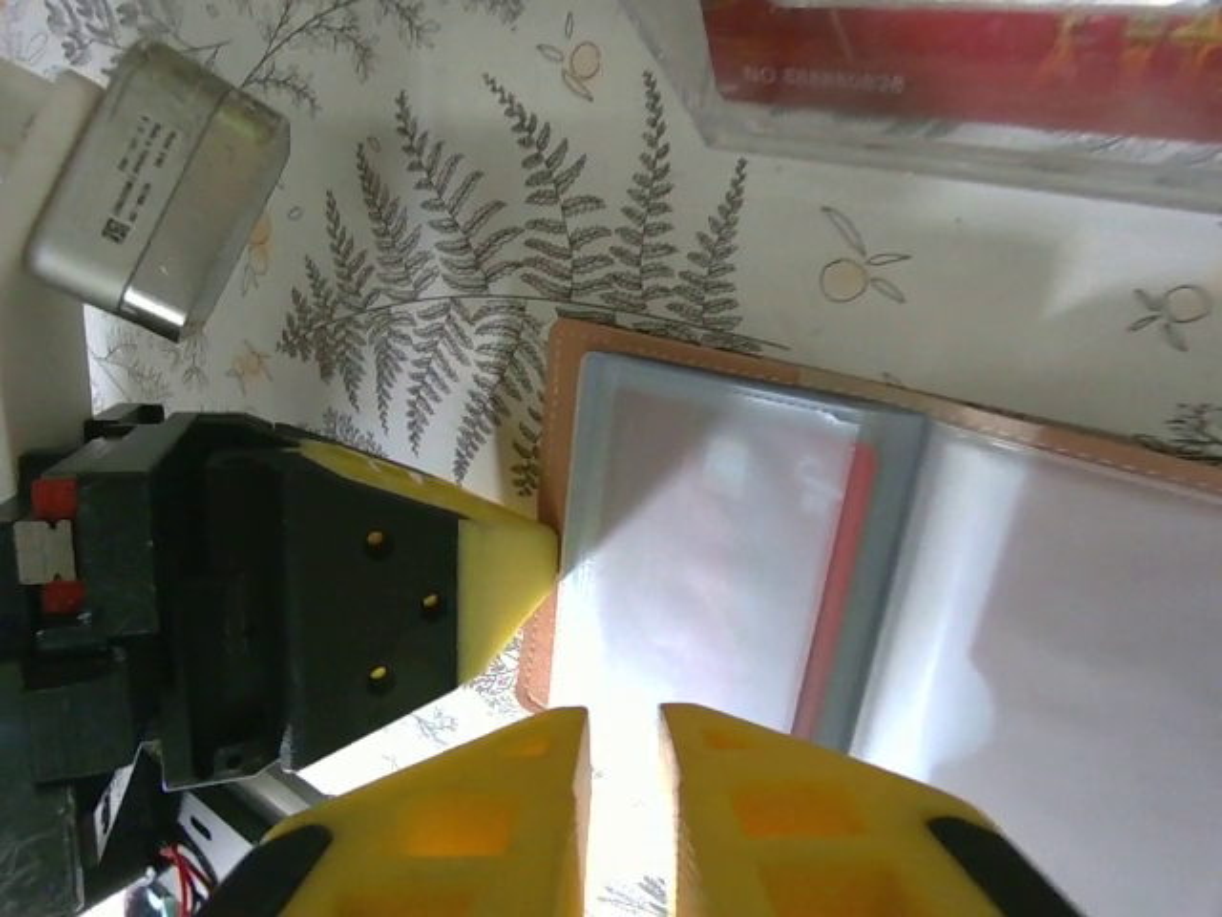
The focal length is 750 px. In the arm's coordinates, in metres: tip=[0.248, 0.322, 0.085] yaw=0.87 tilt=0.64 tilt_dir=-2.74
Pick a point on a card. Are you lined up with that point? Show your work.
Card: pixel (841, 574)
Where the gripper would land if it went straight down: (789, 603)
Offset right in the image ≈ 0.009 m
Offset up in the image ≈ 0.008 m
Image right, in the arm's axes = (cos(yaw), sin(yaw)) = (cos(0.87), sin(0.87)) = (0.645, 0.764)
Image up, in the arm's axes = (-sin(yaw), cos(yaw)) = (-0.764, 0.645)
Move = offset right · image right + offset up · image up = 0.009 · (0.645, 0.764) + 0.008 · (-0.764, 0.645) = (0.000, 0.012) m
New position = tip + move = (0.248, 0.322) + (0.000, 0.012) = (0.248, 0.334) m
Distance to move = √(0.000² + 0.012²) = 0.012 m
Lined up (within 0.02 m)? 0.012 < 0.02, so yes
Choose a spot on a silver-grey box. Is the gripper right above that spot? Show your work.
Silver-grey box: pixel (153, 191)
Where the gripper would land if it went straight down: (789, 603)
Offset right in the image ≈ -0.079 m
Offset up in the image ≈ 0.073 m
Image right, in the arm's axes = (cos(yaw), sin(yaw)) = (cos(0.87), sin(0.87)) = (0.645, 0.764)
Image up, in the arm's axes = (-sin(yaw), cos(yaw)) = (-0.764, 0.645)
Move = offset right · image right + offset up · image up = -0.079 · (0.645, 0.764) + 0.073 · (-0.764, 0.645) = (-0.107, -0.013) m
New position = tip + move = (0.248, 0.322) + (-0.107, -0.013) = (0.141, 0.309) m
Distance to move = √((-0.107)² + (-0.013)²) = 0.108 m
Lined up (within 0.02 m)? 0.108 ≥ 0.02, so no
